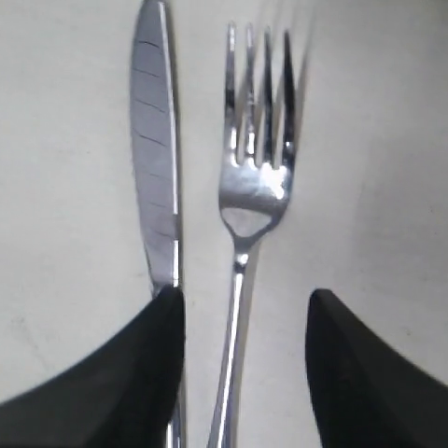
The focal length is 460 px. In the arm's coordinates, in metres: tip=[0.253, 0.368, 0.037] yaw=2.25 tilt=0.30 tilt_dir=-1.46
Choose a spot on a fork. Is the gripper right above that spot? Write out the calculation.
Fork: pixel (258, 178)
Where the gripper would land: (267, 277)
Error right in the picture ~ -0.005 m
Error up in the picture ~ 0.035 m
Picture right, in the arm's axes = (cos(yaw), sin(yaw)) = (cos(2.25), sin(2.25)) = (-0.628, 0.778)
Picture up, in the arm's axes = (-sin(yaw), cos(yaw)) = (-0.778, -0.628)
Move = error right * picture right + error up * picture up = -0.005 * (-0.628, 0.778) + 0.035 * (-0.778, -0.628) = (-0.024, -0.026) m
Goal = tip + move = (0.253, 0.368) + (-0.024, -0.026) = (0.229, 0.342) m
Distance to move = sqrt((-0.024)**2 + (-0.026)**2) = 0.035 m
Lined up (within 0.02 m)? 0.035 >= 0.02, so no
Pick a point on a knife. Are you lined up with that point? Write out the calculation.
Knife: pixel (155, 159)
Where the gripper would land: (267, 277)
Error right in the picture ~ -0.043 m
Error up in the picture ~ 0.040 m
Picture right, in the arm's axes = (cos(yaw), sin(yaw)) = (cos(2.25), sin(2.25)) = (-0.628, 0.778)
Picture up, in the arm's axes = (-sin(yaw), cos(yaw)) = (-0.778, -0.628)
Move = error right * picture right + error up * picture up = -0.043 * (-0.628, 0.778) + 0.040 * (-0.778, -0.628) = (-0.004, -0.059) m
Goal = tip + move = (0.253, 0.368) + (-0.004, -0.059) = (0.249, 0.309) m
Distance to move = sqrt((-0.004)**2 + (-0.059)**2) = 0.059 m
Lined up (within 0.02 m)? 0.059 >= 0.02, so no
